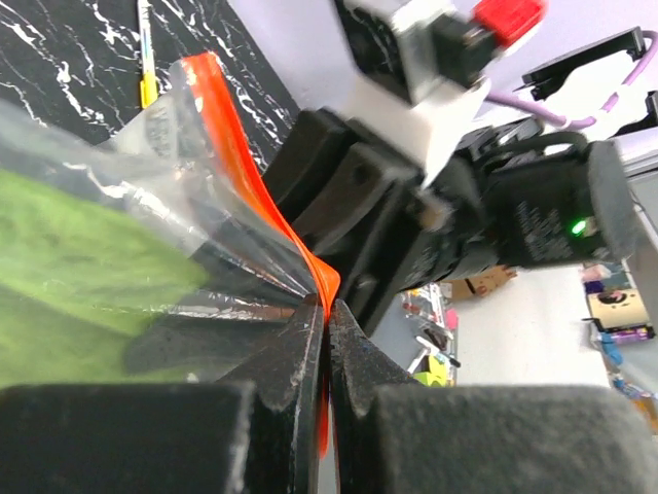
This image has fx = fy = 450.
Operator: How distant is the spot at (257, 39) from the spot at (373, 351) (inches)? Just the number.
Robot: 26.3
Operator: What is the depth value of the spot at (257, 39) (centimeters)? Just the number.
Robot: 66.3
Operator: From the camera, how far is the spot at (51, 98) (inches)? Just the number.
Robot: 14.1
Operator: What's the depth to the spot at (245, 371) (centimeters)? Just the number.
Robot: 8.6
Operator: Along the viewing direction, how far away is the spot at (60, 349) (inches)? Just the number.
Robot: 9.6
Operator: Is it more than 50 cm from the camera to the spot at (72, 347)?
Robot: no
